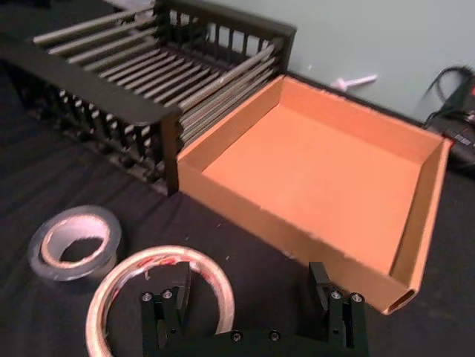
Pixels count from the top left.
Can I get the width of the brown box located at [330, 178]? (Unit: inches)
about 8.0 in
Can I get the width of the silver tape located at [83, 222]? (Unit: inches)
about 2.3 in
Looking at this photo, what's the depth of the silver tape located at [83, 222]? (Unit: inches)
about 8.6 in
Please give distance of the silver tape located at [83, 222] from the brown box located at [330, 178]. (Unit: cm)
about 23.0 cm
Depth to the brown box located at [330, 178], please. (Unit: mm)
about 301 mm
